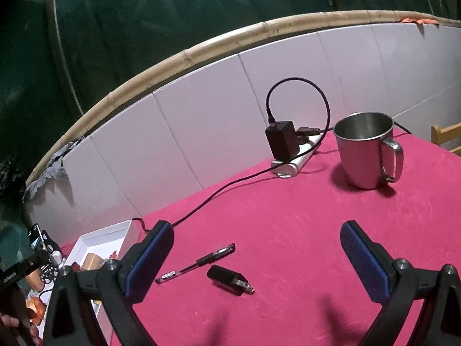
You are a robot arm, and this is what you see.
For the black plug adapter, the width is 5 centimeters.
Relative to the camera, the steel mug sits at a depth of 24 centimeters.
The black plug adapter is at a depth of 34 centimeters.
